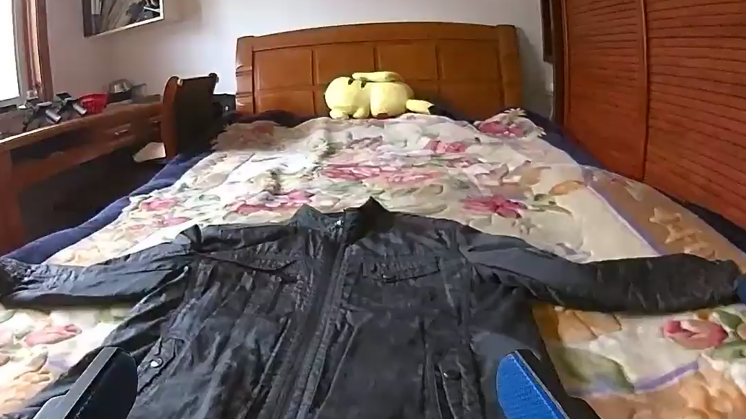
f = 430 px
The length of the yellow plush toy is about 0.38 metres.
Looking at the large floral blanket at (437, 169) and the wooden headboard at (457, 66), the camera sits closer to the large floral blanket.
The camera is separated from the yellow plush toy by 1.77 metres.
